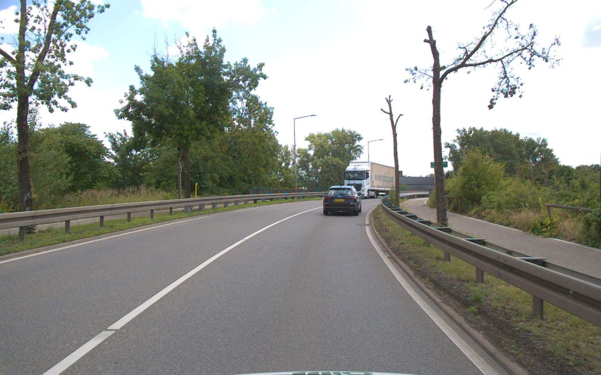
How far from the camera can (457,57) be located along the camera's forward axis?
1126cm

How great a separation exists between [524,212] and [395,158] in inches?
375

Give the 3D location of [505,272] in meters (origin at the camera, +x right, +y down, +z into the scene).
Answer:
(2.28, 0.95, 5.77)

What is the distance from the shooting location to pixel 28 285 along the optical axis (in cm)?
735

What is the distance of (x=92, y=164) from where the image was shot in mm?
33785

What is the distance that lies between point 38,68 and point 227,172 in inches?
1069

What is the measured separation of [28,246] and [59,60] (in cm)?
496

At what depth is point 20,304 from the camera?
616cm

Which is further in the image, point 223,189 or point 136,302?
point 223,189

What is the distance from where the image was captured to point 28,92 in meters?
12.5

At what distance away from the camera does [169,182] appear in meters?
36.9

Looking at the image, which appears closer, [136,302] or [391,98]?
[136,302]

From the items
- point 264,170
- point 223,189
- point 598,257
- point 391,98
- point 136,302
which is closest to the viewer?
point 136,302

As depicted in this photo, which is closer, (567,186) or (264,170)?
(567,186)

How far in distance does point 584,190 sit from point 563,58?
490 centimetres

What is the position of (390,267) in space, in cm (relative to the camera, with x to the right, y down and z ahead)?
(161, 152, 962)

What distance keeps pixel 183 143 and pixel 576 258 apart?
64.3 feet

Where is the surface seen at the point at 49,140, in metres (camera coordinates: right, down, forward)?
(-13.32, -2.16, 26.31)

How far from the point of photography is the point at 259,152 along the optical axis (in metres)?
45.7

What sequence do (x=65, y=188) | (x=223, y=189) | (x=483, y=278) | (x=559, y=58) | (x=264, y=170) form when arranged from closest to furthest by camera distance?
(x=483, y=278) → (x=559, y=58) → (x=65, y=188) → (x=223, y=189) → (x=264, y=170)

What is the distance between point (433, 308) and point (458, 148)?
18033 millimetres

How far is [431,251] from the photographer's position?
414 inches

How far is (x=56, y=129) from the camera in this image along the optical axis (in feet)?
107
